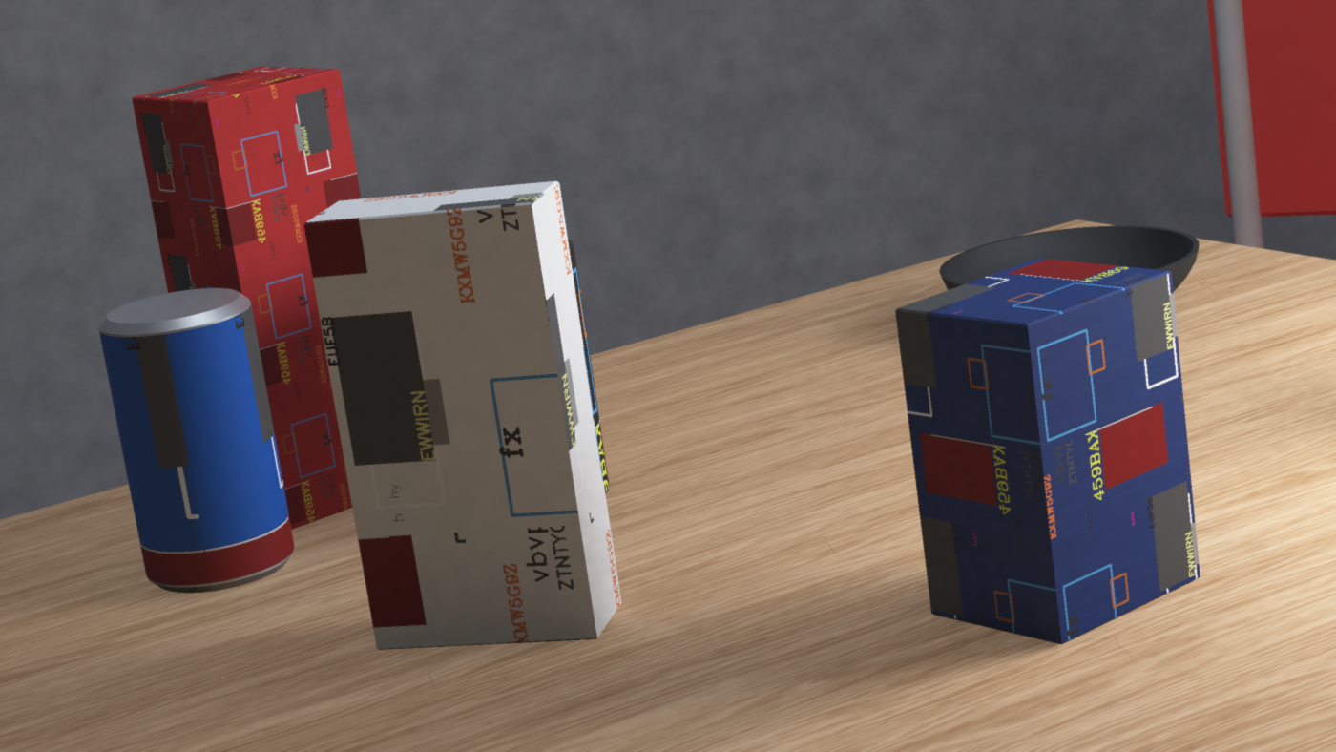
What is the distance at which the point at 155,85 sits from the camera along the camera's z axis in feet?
13.785

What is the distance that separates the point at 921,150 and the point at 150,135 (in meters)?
3.394

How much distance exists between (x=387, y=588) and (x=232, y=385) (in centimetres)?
14.7

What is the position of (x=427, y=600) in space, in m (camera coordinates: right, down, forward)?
(-0.095, 0.089, 1.121)

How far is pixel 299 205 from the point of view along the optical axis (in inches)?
50.99

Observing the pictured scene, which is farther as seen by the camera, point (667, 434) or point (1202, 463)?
point (667, 434)

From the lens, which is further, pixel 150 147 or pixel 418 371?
pixel 150 147

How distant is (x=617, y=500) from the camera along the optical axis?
1.286 meters

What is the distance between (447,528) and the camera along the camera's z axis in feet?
3.643

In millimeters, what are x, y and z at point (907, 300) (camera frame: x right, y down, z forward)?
(133, -42, 1580)

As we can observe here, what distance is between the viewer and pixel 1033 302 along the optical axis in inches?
40.74

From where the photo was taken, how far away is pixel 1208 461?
1.223 metres

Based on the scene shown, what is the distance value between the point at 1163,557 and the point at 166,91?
52.2cm

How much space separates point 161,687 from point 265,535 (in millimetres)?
129

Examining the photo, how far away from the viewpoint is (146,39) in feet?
13.728

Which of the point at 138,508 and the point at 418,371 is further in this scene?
the point at 138,508

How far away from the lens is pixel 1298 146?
273.1 cm
